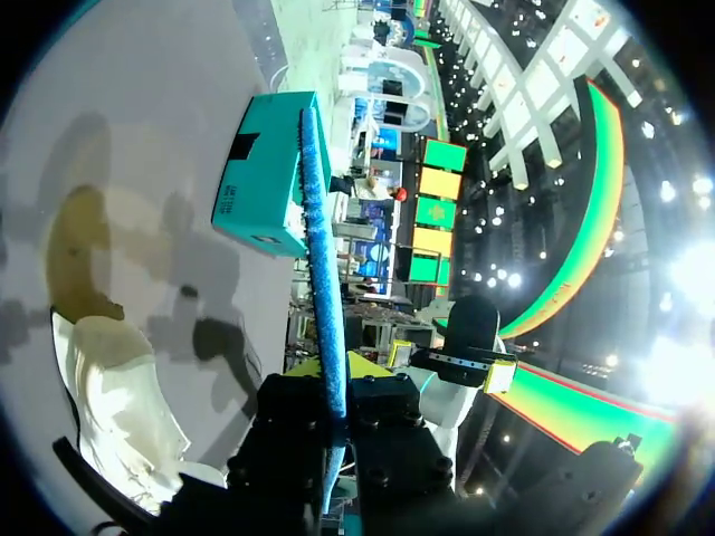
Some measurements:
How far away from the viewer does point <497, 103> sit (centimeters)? Its depth is about 435.7 cm.
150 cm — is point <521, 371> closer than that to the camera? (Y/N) N
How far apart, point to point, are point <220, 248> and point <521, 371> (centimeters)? approx 502.3 cm
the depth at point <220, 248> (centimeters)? The depth is 39.9 cm.
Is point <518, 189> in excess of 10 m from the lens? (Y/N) N
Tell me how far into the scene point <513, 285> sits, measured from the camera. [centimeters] About 448.3 cm from the camera.
